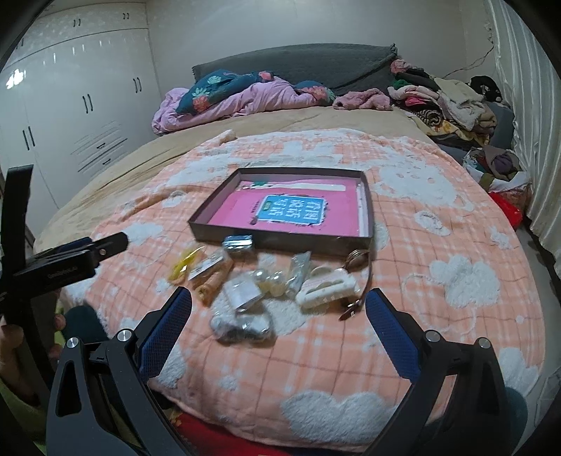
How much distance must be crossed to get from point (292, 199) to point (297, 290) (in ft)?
0.715

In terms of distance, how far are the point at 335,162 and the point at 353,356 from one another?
1.643 ft

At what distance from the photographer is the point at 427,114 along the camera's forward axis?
3.659 ft

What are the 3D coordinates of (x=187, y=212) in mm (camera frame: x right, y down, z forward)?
(-205, -42, 455)

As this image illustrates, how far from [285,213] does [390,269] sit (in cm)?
21.3

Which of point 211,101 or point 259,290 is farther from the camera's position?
point 211,101

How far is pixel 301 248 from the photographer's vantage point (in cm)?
31.7

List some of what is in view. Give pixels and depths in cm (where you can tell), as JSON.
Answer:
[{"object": "bagged pearl beads", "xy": [271, 280], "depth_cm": 26.9}, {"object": "tan spiral hair tie", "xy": [214, 280]}]

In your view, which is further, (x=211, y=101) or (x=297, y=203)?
(x=211, y=101)

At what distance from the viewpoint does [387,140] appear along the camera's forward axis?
67.7cm

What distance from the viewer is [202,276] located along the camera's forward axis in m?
0.295

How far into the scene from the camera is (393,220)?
1.137ft

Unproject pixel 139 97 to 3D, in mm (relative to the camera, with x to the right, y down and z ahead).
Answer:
(-1774, -1686, 1906)

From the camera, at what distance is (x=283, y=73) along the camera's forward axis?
5.554 ft

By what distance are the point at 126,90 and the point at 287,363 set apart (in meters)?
2.988

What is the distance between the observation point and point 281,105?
1378mm

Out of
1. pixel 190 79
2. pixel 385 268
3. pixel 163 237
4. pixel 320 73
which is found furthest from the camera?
pixel 190 79

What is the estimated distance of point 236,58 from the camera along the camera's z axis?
172.1cm
